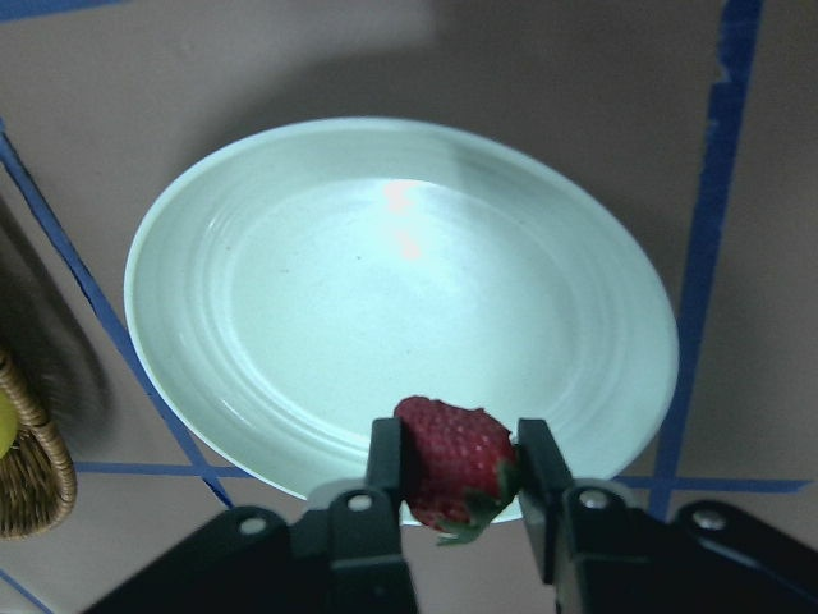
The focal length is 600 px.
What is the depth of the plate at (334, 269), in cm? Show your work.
True span ~ 18.3 cm
Edges: (127, 320), (661, 286)
Span in pixels = sqrt((661 - 127)**2 + (320 - 286)**2) = 535 px
Distance = focal length * true span / span in pixels = 600 * 18.3 / 535 = 20.5 cm
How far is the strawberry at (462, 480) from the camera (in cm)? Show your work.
True span ~ 3.2 cm
Edges: (452, 405), (470, 541)
Span in pixels = sqrt((470 - 452)**2 + (541 - 405)**2) = 137 px
Distance = focal length * true span / span in pixels = 600 * 3.2 / 137 = 14.0 cm
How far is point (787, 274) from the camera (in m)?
0.20
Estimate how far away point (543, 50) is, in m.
0.17
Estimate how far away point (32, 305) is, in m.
0.26
